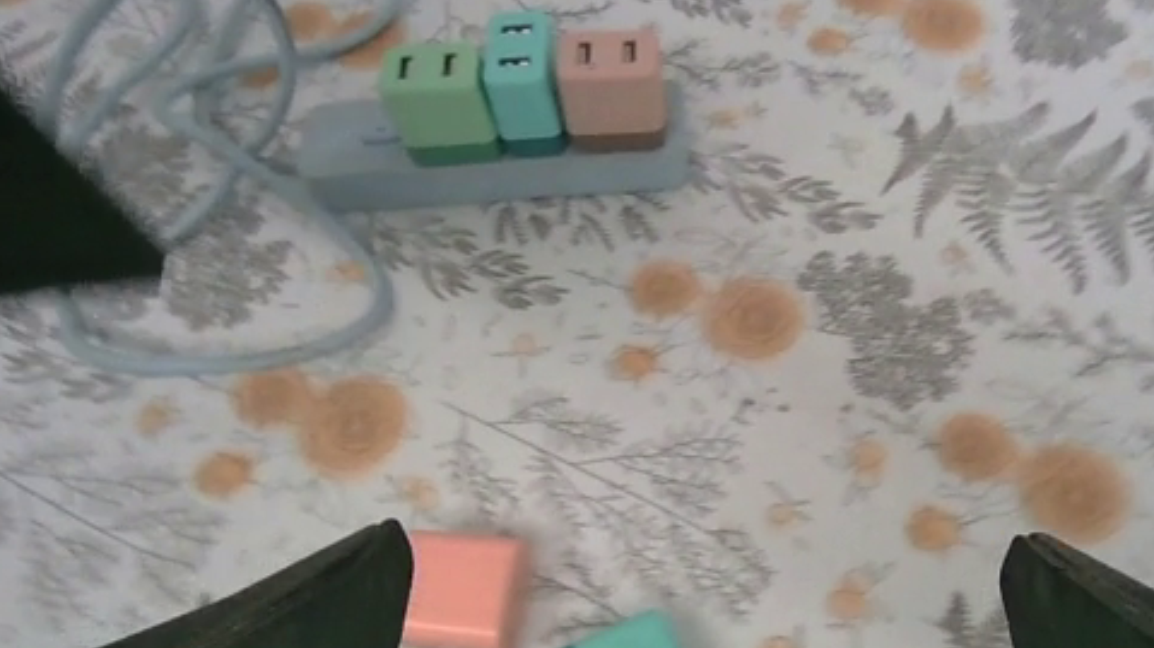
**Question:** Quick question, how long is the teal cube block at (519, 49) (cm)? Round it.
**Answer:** 5

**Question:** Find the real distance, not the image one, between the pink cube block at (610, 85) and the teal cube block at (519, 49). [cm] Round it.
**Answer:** 4

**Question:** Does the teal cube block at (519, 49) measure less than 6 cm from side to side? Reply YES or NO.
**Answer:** YES

